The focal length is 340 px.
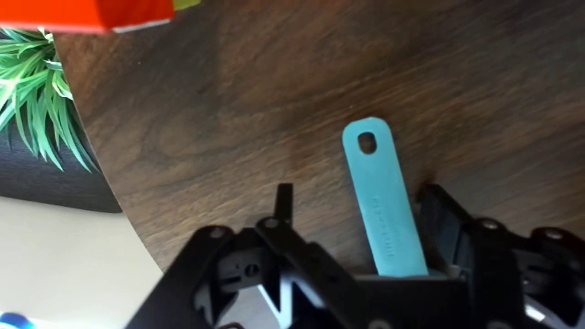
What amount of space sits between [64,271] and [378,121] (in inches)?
34.39

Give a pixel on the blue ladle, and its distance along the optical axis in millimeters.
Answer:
(386,201), 157 millimeters

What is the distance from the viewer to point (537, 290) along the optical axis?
0.12 metres

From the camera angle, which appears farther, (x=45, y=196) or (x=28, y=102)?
(x=45, y=196)

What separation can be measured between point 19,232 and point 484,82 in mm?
1064

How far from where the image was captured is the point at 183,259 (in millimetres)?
100

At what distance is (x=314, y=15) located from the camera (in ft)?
0.45

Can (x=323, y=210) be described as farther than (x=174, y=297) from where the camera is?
Yes

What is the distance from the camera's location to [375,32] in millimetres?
137

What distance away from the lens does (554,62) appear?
0.434 feet

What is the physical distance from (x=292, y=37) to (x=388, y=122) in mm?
57

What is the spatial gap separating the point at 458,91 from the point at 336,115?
5.3cm

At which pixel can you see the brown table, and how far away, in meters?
[219,137], 0.172 meters

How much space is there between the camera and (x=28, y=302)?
0.69 metres

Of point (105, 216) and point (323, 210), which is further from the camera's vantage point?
point (105, 216)

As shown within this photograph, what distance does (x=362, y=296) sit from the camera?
7.7cm

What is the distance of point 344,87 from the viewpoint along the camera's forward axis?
0.492ft

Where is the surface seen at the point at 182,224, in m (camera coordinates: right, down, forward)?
(-0.069, 0.036, 0.206)

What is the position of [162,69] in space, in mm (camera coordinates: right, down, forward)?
(-63, -46, 159)
